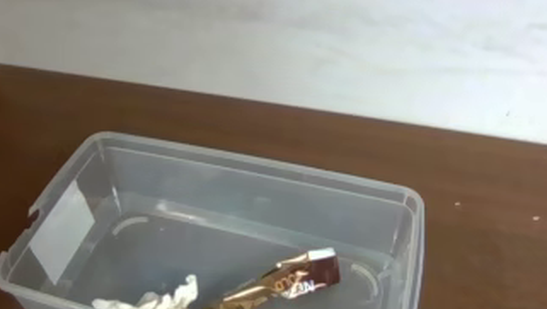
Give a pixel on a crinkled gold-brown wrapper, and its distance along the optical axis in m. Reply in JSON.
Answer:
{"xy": [270, 291], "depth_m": 0.479}

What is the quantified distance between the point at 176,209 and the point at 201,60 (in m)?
0.22

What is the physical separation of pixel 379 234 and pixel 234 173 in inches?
5.73

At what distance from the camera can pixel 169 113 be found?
717 mm

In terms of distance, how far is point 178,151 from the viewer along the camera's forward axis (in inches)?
20.58

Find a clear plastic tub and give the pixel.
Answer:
[244, 169]

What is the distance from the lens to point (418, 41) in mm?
624

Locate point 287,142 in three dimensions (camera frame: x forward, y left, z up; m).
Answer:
(0.675, -0.016, 0.013)

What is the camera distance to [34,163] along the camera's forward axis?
25.69 inches

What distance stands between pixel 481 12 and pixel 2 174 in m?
0.56

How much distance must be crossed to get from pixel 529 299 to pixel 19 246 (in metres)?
0.45

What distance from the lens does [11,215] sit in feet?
1.95

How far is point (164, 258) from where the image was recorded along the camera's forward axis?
0.54 meters

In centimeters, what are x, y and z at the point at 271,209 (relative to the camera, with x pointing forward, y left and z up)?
(53.5, 0.2, -5.3)

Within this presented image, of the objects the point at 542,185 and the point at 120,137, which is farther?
the point at 542,185

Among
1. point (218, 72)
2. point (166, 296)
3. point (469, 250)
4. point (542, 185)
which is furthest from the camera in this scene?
point (218, 72)

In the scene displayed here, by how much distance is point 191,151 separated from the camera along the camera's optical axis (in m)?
0.52

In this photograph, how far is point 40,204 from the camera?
0.46 meters

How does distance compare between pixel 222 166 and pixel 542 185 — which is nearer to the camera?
pixel 222 166
